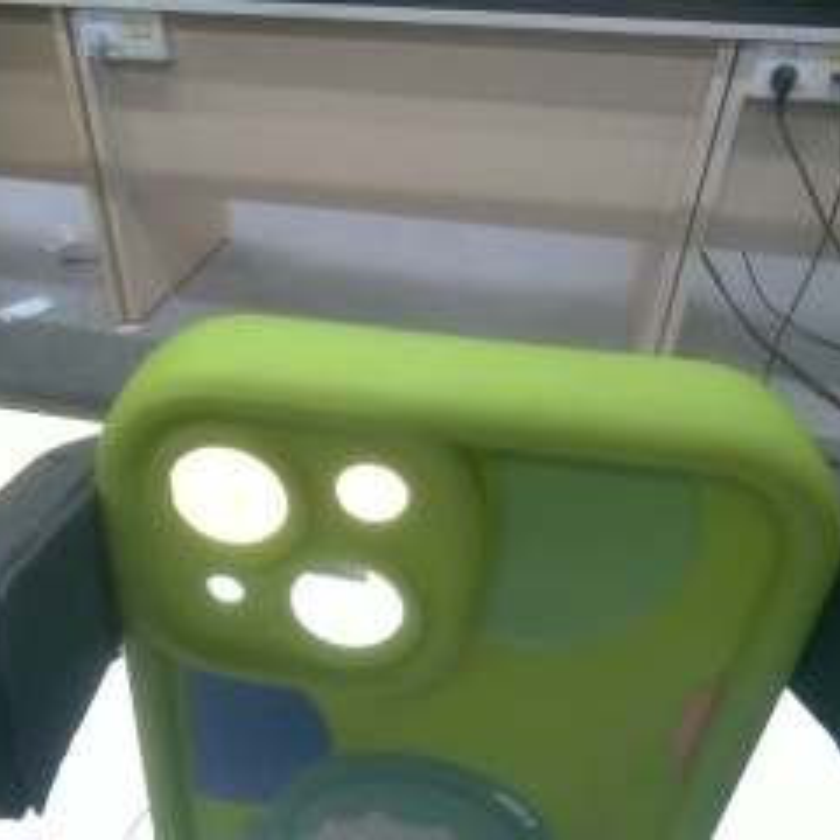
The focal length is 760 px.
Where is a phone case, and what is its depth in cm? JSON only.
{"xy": [477, 547], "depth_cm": 7.8}
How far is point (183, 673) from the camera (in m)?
0.09
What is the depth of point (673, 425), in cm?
7.1
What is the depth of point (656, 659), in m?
0.08
